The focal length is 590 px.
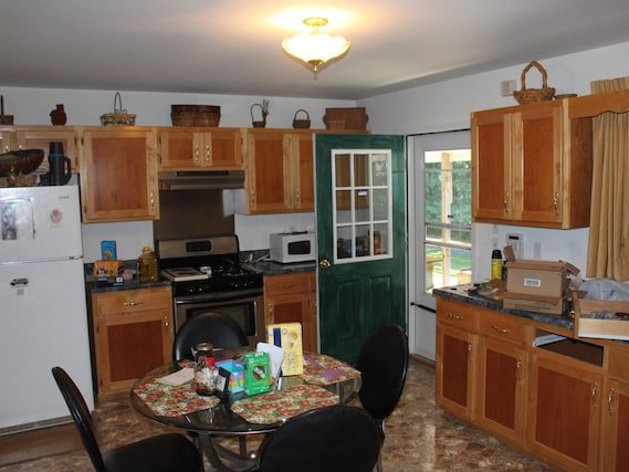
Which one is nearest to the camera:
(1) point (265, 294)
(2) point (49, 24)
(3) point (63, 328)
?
(2) point (49, 24)

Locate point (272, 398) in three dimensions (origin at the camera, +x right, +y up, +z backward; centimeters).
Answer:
(-18, -69, -254)

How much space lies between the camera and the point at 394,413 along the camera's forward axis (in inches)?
164

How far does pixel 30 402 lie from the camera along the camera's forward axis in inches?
162

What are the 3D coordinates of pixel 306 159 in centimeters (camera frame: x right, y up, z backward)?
(-7, 68, -533)

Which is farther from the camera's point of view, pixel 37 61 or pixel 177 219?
pixel 177 219

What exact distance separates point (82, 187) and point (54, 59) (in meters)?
1.24

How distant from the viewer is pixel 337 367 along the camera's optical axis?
293 cm

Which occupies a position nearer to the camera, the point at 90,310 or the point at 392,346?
the point at 392,346

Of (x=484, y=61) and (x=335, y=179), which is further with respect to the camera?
(x=335, y=179)

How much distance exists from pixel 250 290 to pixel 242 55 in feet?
6.57

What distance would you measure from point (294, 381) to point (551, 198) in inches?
74.8

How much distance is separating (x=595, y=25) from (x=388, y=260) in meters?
2.68

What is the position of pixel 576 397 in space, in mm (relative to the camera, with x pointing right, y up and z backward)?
(1391, -857, -3119)

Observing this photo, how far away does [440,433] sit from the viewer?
3.86 meters

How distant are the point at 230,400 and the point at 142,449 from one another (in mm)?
557

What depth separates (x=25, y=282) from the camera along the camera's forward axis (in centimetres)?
405

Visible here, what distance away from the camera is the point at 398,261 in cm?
528

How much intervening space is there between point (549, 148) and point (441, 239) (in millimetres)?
1742

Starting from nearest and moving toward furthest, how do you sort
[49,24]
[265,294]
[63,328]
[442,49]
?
[49,24]
[442,49]
[63,328]
[265,294]

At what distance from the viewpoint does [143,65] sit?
389 cm

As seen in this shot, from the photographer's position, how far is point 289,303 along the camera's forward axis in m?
5.08

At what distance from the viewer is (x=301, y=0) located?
252 cm
